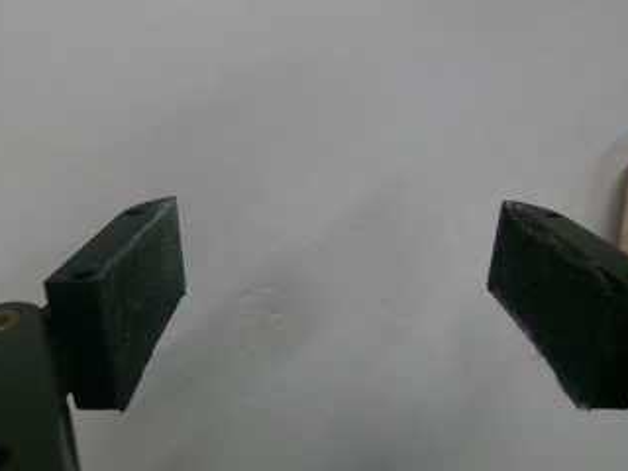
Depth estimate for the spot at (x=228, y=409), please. Depth: 12.7 cm.
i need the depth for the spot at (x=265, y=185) The spot at (x=265, y=185) sits about 15.7 cm away.
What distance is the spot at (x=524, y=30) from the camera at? Maybe 20.2 cm.
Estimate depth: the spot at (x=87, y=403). About 7.4 cm.
